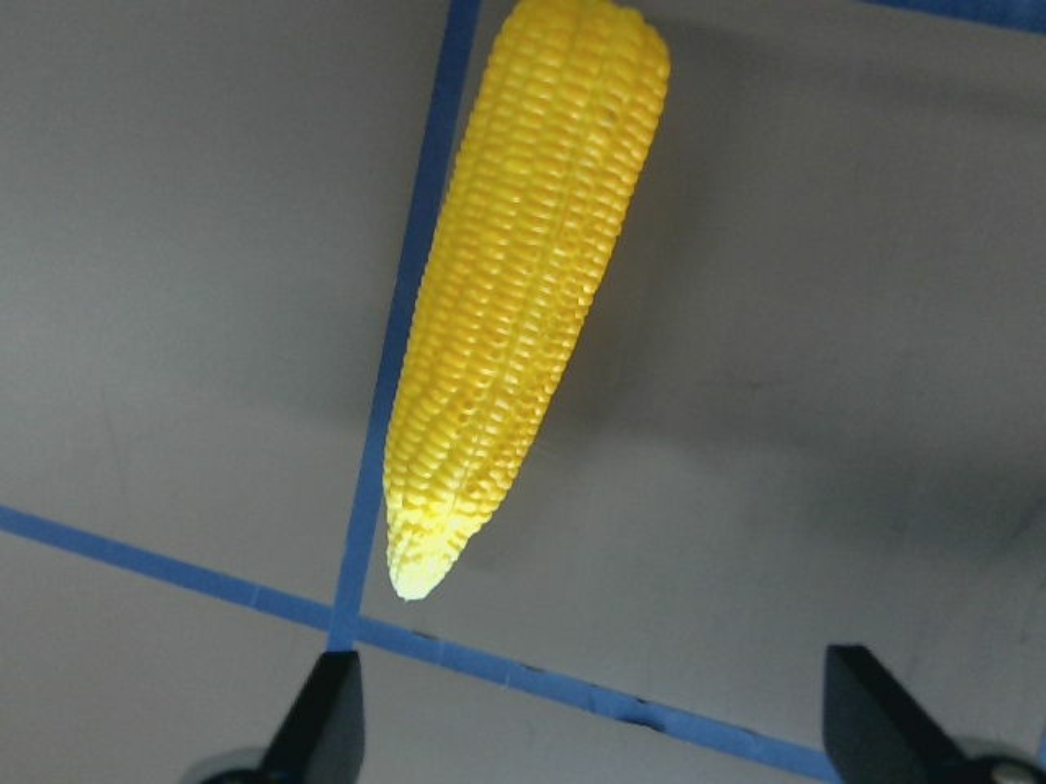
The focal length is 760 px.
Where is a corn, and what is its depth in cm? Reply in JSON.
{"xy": [564, 118], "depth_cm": 20.2}
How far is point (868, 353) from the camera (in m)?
0.24
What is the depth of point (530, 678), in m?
0.27
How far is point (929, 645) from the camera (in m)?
0.24
